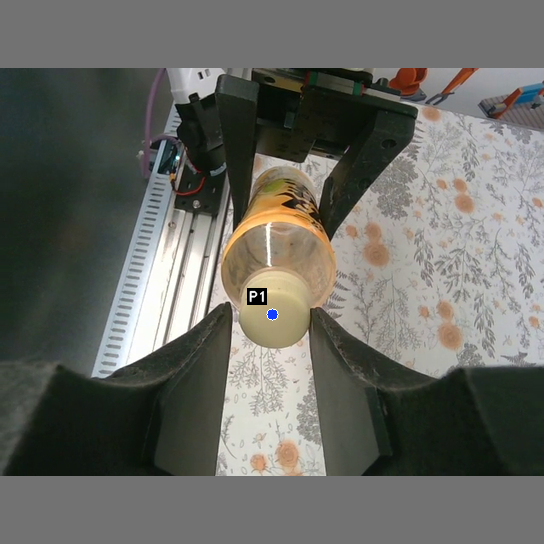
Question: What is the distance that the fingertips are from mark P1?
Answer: The gap is 0.013 m.

